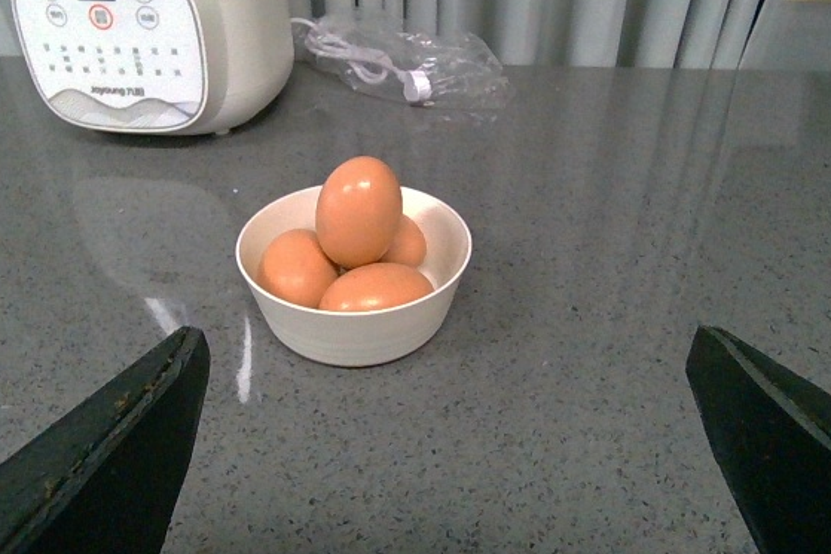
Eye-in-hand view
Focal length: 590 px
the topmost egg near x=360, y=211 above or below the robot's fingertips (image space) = above
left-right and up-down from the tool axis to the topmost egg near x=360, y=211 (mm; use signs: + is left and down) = [22, 72]
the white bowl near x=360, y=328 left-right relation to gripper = left
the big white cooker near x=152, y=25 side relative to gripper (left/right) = left
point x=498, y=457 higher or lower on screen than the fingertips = lower
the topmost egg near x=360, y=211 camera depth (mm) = 282
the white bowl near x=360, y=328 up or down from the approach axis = down
